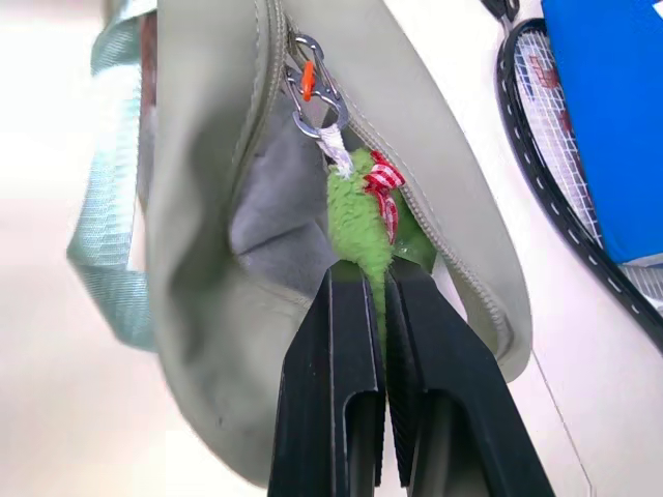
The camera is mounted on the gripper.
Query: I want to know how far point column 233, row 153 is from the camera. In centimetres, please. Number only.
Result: 11.0
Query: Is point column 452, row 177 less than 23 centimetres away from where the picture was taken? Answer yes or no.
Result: yes
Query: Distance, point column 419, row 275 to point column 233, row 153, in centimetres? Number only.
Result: 6.1
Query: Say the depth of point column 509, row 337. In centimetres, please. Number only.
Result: 10.3
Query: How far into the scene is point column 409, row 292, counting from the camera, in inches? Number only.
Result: 3.0
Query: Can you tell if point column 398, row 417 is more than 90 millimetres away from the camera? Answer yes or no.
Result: no
